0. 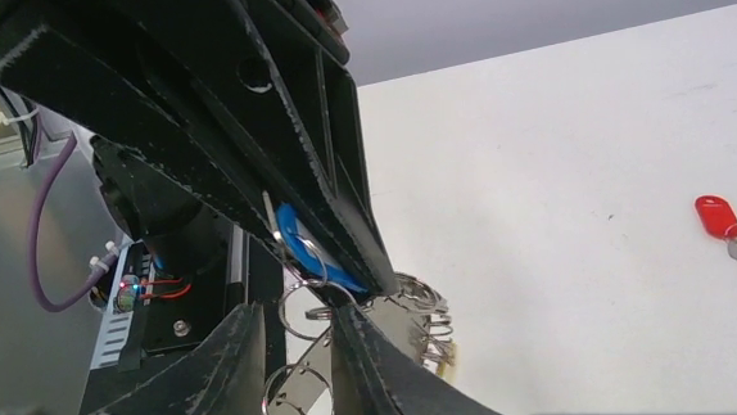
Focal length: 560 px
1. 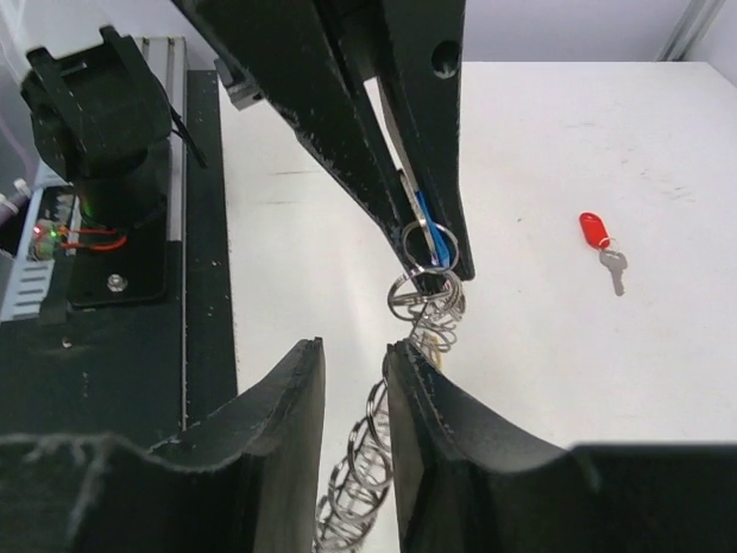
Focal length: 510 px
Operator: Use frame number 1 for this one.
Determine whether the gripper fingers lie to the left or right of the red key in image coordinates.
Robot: left
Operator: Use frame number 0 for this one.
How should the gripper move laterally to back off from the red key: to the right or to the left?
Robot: left
